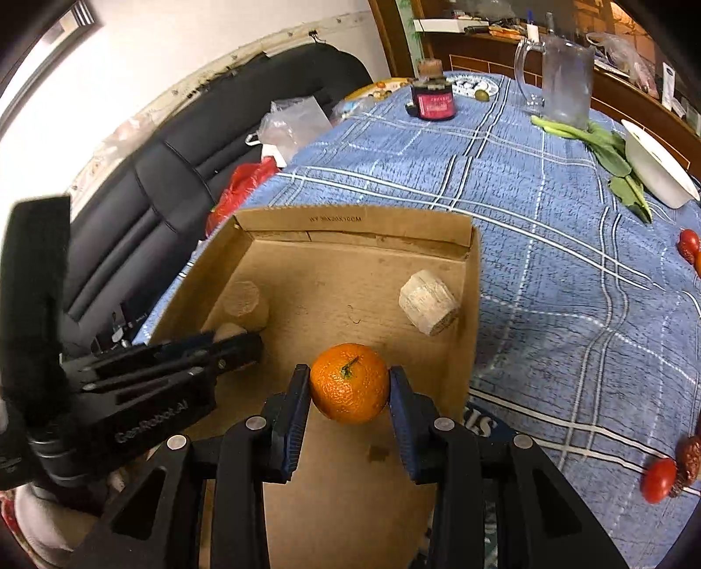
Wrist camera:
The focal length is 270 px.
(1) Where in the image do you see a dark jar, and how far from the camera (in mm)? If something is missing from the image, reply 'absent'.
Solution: [431, 98], 259 mm
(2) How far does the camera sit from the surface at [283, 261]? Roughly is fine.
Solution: 216 mm
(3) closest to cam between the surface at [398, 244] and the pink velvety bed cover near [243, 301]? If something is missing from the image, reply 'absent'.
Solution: absent
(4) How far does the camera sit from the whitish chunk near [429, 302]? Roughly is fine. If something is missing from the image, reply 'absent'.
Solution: 138 mm
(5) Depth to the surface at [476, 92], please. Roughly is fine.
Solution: 297 mm
